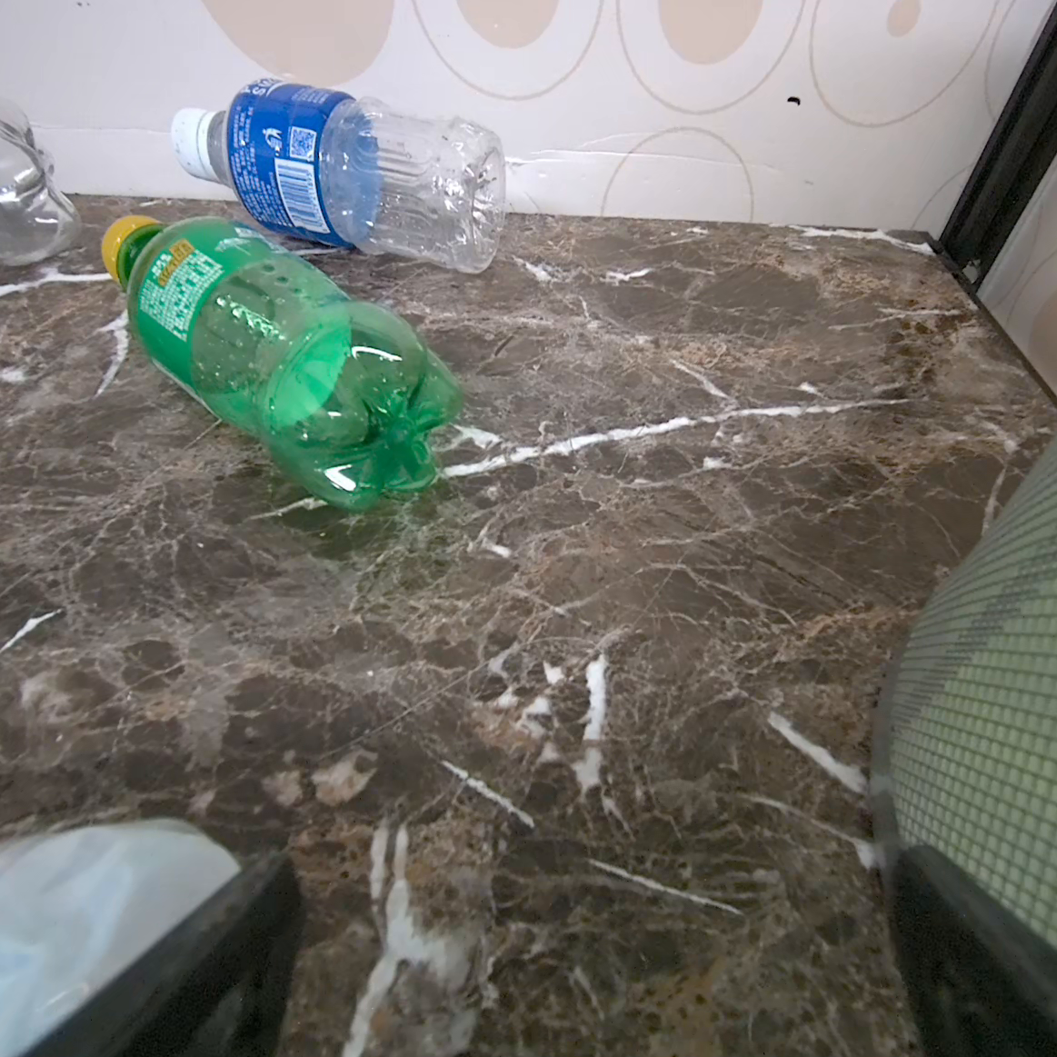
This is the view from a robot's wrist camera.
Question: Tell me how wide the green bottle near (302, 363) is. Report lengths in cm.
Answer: About 5.6 centimeters.

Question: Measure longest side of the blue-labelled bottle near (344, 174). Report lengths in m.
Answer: About 0.167 meters.

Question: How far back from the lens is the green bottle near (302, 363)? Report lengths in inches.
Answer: About 7.2 inches.

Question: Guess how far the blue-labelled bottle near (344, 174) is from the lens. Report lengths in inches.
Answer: About 11.1 inches.

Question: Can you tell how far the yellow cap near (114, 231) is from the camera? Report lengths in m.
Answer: About 0.238 meters.

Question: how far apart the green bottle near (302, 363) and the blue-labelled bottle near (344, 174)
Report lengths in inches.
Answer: About 5.9 inches.

